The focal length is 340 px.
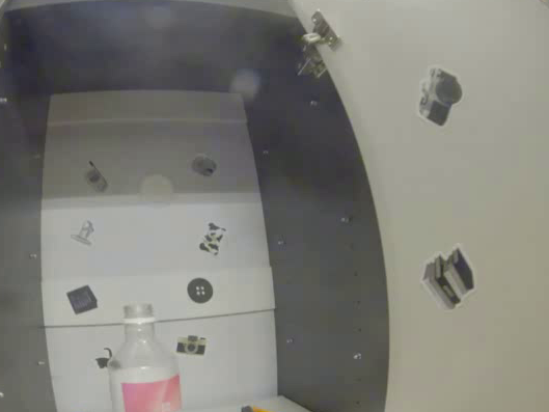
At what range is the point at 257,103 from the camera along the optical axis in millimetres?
598

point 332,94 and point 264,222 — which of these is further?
point 264,222

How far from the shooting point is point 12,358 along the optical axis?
23.0 cm

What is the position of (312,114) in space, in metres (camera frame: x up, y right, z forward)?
(0.136, 0.057, 0.428)

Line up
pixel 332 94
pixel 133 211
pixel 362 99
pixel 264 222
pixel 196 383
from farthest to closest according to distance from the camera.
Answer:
pixel 264 222 → pixel 133 211 → pixel 196 383 → pixel 332 94 → pixel 362 99

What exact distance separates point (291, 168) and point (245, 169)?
149mm

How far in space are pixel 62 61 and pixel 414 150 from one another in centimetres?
50.5

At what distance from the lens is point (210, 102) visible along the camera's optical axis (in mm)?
657

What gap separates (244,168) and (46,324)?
1.524 feet

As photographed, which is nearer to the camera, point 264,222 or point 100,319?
point 100,319

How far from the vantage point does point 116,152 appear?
0.537m

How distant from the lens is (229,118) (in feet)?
2.160

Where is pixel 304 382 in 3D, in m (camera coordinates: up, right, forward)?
(-0.287, 0.063, 0.429)

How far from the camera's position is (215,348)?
47.9 centimetres

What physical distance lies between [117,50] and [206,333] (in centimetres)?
53.0

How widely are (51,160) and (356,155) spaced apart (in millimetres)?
488

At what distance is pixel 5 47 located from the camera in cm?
25.3

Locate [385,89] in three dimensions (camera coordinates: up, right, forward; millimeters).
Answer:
(124, 113, 288)

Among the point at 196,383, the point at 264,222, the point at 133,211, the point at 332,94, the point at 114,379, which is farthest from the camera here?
the point at 264,222

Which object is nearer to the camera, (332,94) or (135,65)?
(332,94)

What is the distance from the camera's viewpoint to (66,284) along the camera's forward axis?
1.363ft

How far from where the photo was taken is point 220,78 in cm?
59.3

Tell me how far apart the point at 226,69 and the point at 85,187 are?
34.9cm
